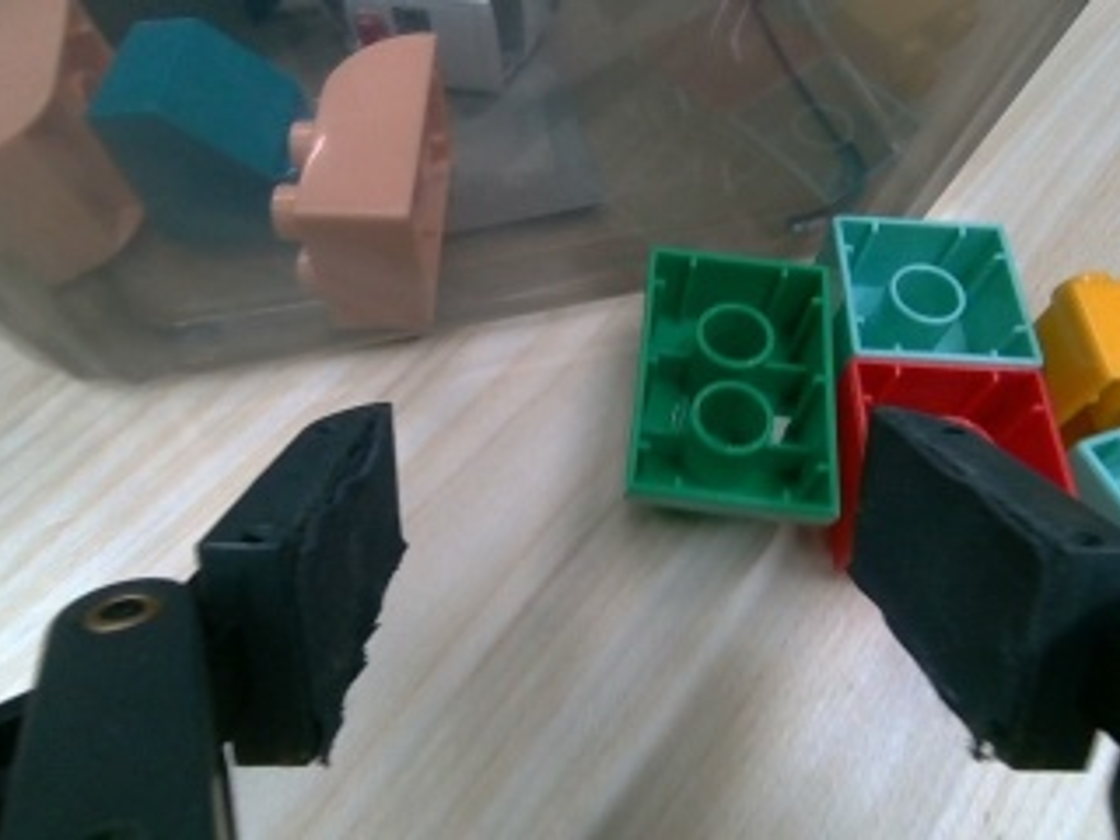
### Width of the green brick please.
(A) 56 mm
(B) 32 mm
B

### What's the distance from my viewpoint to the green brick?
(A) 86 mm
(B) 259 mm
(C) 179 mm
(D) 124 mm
D

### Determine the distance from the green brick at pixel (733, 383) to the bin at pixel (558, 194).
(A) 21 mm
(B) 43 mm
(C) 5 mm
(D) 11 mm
B

